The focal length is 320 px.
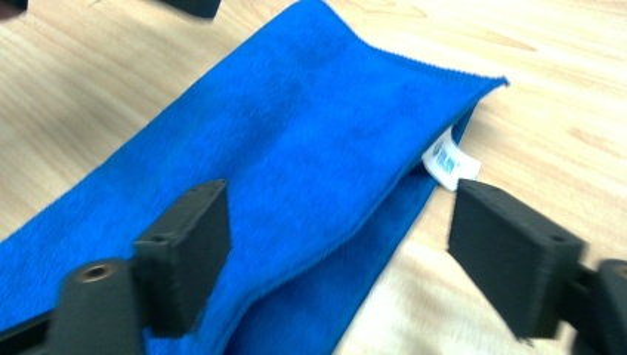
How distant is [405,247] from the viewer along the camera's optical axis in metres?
0.140

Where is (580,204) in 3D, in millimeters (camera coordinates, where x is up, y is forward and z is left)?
(-12, 143, -120)

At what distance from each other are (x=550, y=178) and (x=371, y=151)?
0.277 feet

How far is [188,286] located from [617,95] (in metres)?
0.226

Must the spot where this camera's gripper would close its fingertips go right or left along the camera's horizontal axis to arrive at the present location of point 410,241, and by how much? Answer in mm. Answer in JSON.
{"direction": "right", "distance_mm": 34}

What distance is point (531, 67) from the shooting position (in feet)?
0.617

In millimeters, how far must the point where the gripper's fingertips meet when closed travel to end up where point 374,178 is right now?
41

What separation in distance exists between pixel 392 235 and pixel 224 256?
80mm

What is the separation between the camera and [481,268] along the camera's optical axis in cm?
8.1

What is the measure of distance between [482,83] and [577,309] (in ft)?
0.421

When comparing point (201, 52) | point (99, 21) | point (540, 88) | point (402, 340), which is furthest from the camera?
point (99, 21)

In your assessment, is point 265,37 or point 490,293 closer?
point 490,293

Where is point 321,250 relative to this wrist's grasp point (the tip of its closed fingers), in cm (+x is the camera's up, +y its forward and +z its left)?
(-2.4, 2.0, 0.5)

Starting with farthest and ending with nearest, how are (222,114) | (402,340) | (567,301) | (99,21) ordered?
(99,21) → (222,114) → (402,340) → (567,301)

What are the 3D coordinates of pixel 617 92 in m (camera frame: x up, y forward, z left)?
(0.046, 0.172, -0.164)

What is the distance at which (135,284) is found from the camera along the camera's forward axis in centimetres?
6.0

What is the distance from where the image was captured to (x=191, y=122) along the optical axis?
161mm

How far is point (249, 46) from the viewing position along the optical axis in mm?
179

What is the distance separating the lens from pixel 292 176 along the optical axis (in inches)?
6.13

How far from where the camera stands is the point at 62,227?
14.8cm

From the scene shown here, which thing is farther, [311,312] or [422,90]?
[422,90]

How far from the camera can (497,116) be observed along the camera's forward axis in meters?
0.172

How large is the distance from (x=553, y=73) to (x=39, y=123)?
31.5cm

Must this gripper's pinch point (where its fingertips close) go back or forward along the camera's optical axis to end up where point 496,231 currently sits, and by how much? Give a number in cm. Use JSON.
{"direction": "back", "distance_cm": 3.7}

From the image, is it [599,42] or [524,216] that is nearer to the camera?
[524,216]

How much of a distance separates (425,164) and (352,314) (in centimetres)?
7.4

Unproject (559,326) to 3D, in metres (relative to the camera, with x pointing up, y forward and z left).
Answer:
(-0.031, 0.066, -0.051)
